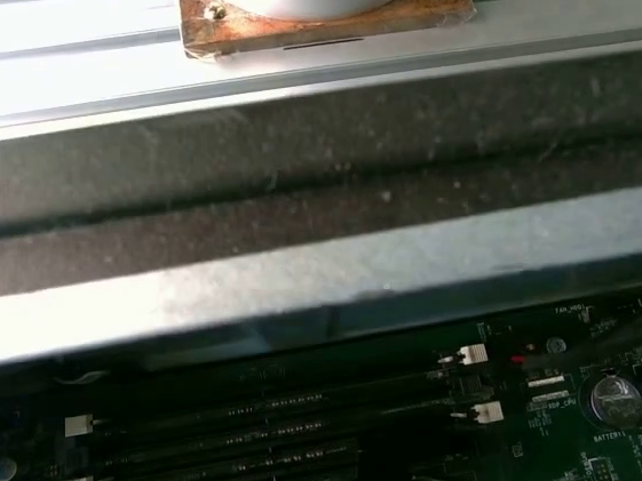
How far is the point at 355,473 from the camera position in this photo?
164 millimetres

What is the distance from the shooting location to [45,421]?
16.9 cm

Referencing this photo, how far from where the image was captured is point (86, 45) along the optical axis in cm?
24.9

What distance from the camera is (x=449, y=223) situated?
3.8 centimetres

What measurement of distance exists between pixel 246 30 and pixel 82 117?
0.316 feet

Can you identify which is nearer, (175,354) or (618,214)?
(618,214)

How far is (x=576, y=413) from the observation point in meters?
0.173

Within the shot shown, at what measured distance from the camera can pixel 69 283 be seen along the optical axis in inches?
1.41

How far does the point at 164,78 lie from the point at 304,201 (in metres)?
0.236

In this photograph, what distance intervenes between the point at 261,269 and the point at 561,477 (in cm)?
18.3

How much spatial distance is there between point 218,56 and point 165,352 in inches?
6.42

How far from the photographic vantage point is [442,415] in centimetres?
17.0

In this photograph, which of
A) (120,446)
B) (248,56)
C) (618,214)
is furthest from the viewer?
(248,56)

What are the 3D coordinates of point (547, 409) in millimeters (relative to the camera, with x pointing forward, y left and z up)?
(174, -88, -66)

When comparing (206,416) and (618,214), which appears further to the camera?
(206,416)

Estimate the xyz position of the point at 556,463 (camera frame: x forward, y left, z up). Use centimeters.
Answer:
(16.7, -8.9, -8.4)

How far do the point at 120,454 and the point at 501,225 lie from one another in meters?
0.172

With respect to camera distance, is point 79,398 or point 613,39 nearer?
point 79,398

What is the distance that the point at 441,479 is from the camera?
0.165 m

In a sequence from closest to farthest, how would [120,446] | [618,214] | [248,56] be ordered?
[618,214], [120,446], [248,56]

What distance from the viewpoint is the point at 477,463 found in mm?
167

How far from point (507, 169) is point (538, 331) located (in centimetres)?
16.6

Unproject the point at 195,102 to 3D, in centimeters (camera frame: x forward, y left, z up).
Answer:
(23.9, 6.6, 7.2)
